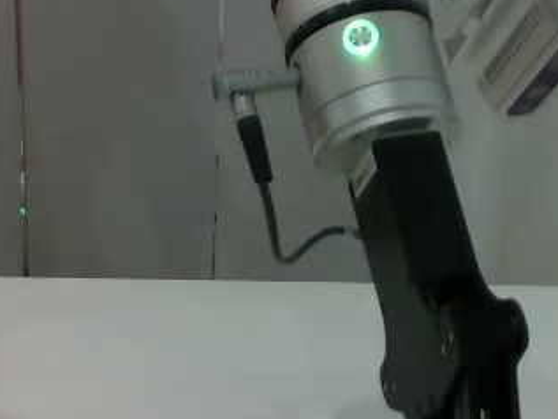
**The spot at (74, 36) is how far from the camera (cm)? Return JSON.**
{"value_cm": 179.5}

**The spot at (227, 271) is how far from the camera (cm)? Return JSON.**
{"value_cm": 194.9}

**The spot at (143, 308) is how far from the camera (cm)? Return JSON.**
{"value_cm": 72.1}

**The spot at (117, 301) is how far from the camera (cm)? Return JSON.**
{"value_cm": 72.9}

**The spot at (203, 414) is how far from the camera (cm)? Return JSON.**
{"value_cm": 58.2}

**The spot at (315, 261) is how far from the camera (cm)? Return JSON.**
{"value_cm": 194.8}

